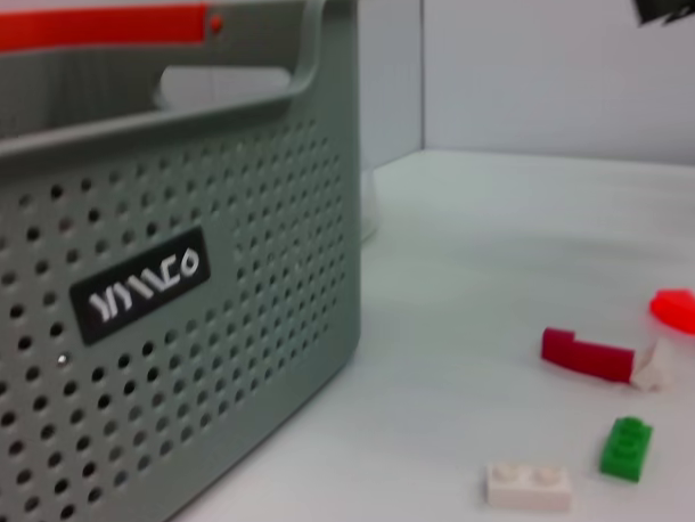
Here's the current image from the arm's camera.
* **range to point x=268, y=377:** 30.7 cm
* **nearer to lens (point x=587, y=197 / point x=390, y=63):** point x=587, y=197
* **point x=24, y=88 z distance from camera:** 44.7 cm
